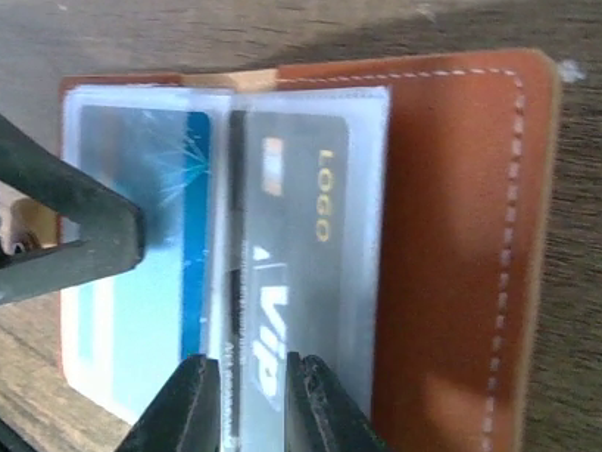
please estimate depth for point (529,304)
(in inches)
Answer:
3.2 inches
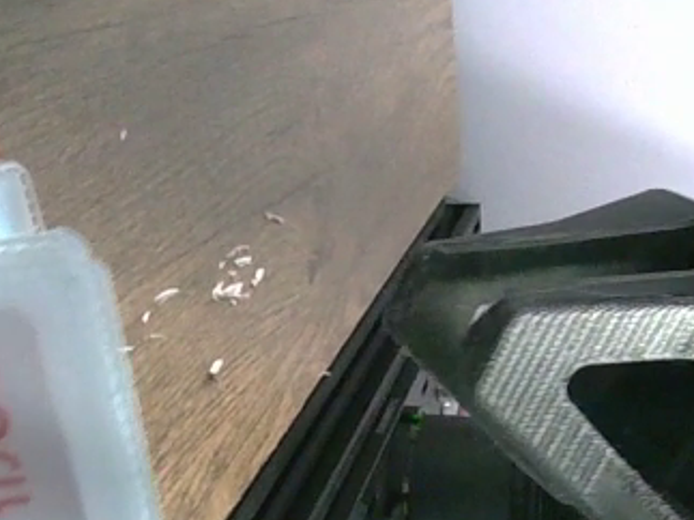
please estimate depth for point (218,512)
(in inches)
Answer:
9.9 inches
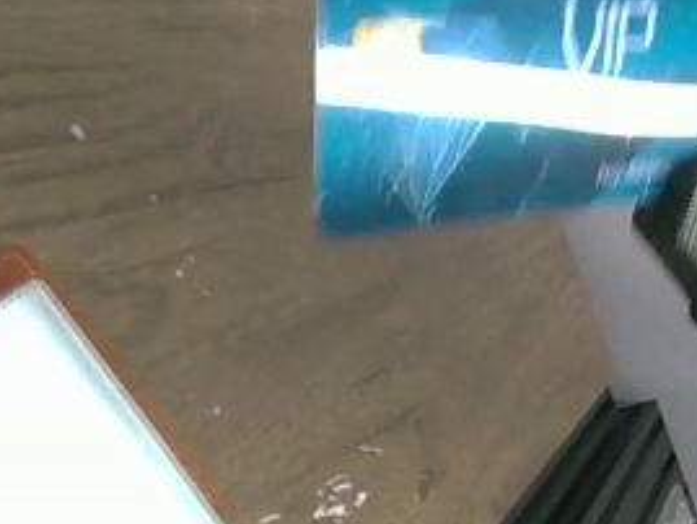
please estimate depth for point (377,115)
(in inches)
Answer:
5.7 inches
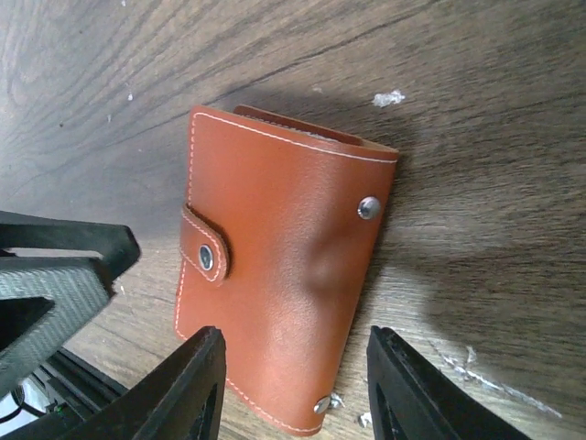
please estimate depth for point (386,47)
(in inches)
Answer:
3.9 inches
